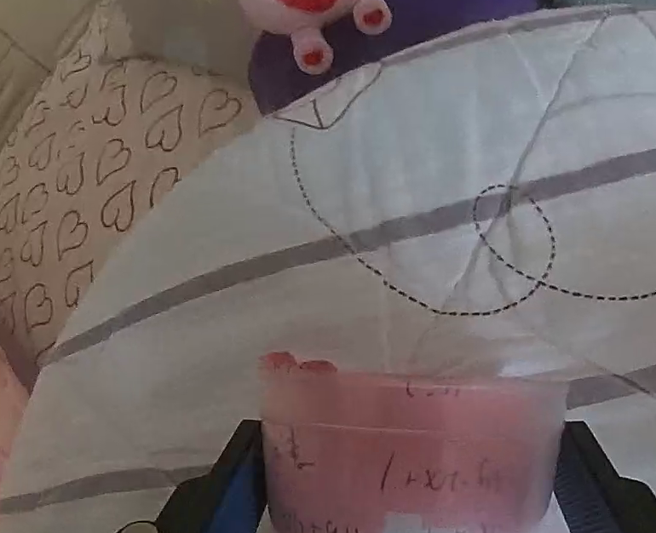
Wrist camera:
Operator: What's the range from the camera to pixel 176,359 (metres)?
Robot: around 0.170 m
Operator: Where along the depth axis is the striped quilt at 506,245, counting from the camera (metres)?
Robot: around 0.143 m
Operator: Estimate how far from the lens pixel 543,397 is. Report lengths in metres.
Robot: around 0.086 m
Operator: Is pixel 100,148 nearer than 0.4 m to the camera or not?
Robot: no
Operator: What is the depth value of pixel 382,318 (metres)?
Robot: around 0.149 m
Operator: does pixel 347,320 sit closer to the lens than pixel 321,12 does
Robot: yes
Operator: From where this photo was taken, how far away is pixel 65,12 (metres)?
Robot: around 1.385 m
